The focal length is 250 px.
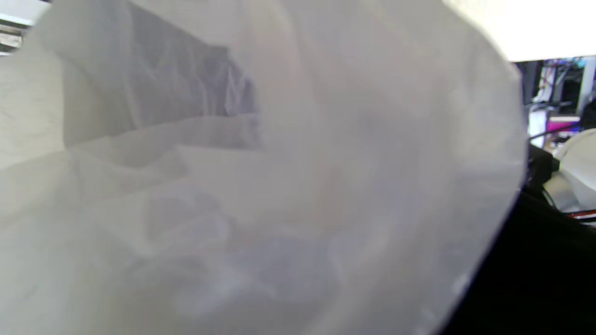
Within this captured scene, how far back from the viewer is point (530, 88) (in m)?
2.12

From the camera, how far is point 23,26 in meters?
0.28

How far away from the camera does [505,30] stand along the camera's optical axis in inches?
19.15

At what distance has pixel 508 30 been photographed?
0.49 m

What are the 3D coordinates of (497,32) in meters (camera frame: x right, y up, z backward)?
(0.412, 0.270, -0.497)

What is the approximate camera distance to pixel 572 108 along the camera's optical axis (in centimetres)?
290.8

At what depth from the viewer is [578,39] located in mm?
502

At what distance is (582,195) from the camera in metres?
0.27

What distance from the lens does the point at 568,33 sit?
480 mm

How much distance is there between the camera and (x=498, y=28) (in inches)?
18.82

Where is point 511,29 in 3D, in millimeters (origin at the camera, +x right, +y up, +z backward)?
(427, 268, -481)
